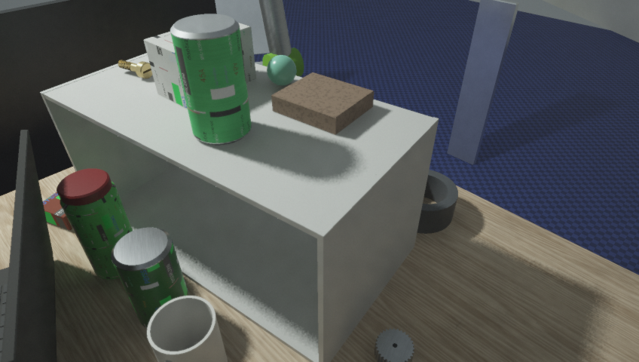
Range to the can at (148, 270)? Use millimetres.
460 millimeters

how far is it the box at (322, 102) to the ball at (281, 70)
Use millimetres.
95 millimeters

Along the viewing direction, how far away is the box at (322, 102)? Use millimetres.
491 millimeters

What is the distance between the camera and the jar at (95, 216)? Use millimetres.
519 millimeters

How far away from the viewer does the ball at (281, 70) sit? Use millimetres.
550 millimeters

